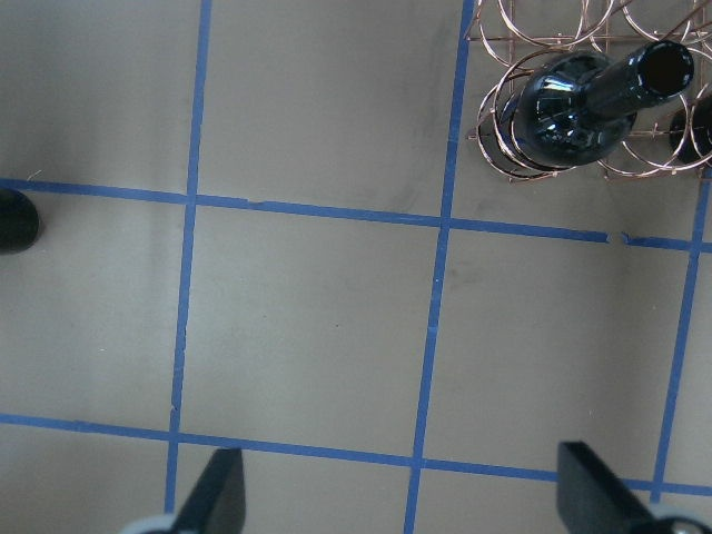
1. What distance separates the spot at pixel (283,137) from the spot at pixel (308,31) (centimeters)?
10.0 centimeters
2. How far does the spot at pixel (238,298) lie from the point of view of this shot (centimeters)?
50.6 centimeters
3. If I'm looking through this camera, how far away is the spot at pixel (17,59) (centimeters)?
49.1 centimeters
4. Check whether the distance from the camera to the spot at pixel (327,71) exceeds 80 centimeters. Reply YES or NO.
NO
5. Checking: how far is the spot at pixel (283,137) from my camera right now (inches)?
19.3 inches
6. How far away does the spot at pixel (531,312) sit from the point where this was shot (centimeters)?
49.8 centimeters
